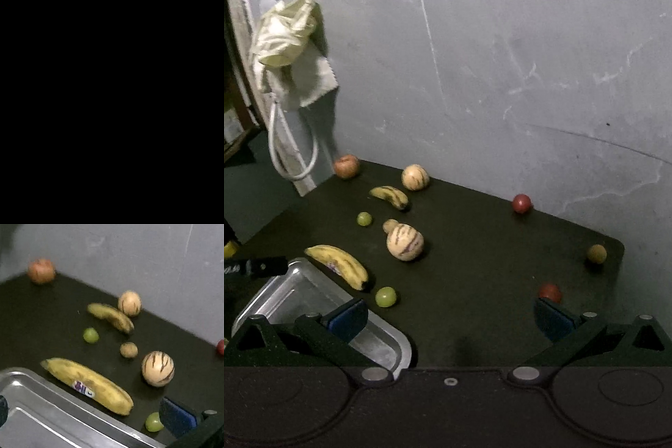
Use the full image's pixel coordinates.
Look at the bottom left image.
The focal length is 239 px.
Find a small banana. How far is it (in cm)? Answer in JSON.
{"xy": [111, 316], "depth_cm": 45.3}
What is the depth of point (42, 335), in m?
0.425
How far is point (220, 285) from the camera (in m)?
0.401
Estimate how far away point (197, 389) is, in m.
0.367
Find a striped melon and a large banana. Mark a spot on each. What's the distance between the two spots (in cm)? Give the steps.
Striped melon: pixel (158, 368), depth ~ 33.3 cm
Large banana: pixel (88, 384), depth ~ 32.3 cm
Gap in the image plane ~ 10.4 cm
Depth gap = 33.3 - 32.3 = 1.0 cm
Distance = sqrt(gap in the image plane**2 + depth gap**2) = sqrt(10.4**2 + 1.0**2) = 10.4 cm
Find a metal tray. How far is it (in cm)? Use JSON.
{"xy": [30, 413], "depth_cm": 30.5}
